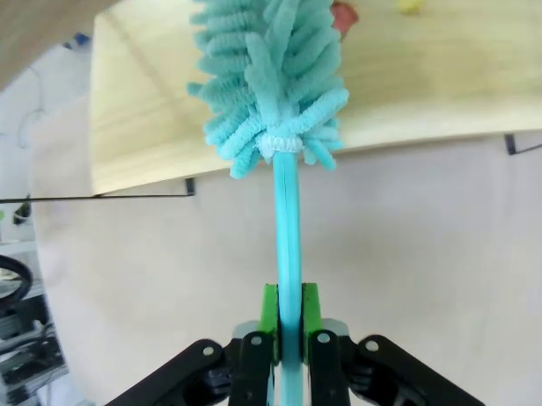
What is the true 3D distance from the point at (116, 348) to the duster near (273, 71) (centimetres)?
about 58.5 cm
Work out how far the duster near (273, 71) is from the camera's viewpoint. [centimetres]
about 12.3 cm
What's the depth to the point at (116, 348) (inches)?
about 20.2 in
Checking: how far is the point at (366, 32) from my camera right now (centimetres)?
about 20.3 cm
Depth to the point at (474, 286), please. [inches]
about 11.3 in
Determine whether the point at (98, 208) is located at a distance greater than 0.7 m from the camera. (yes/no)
no
